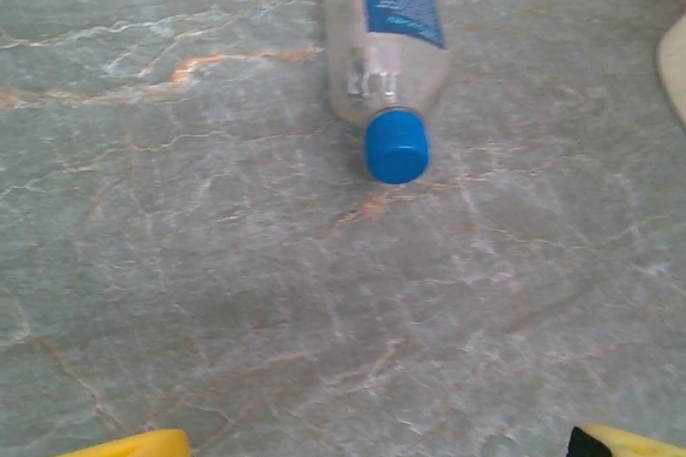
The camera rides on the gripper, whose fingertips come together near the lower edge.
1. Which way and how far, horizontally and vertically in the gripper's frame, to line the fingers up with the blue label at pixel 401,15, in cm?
Go 1.1 centimetres to the right and 9.0 centimetres up.
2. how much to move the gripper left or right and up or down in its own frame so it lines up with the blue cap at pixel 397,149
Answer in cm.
In the tool frame, pointing the fingers straight at the blue cap at pixel 397,149 calls for a shift of 0.9 centimetres to the right and 3.5 centimetres up.
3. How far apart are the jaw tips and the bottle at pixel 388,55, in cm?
It measures 17.9 centimetres.
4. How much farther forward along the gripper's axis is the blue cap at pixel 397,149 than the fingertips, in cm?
The blue cap at pixel 397,149: 13.9 centimetres.
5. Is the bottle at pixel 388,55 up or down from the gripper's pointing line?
To aim directly at the bottle at pixel 388,55, the end effector must shift, in its own frame, up.
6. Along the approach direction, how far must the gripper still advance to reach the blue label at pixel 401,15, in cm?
17.8 centimetres along the approach axis.
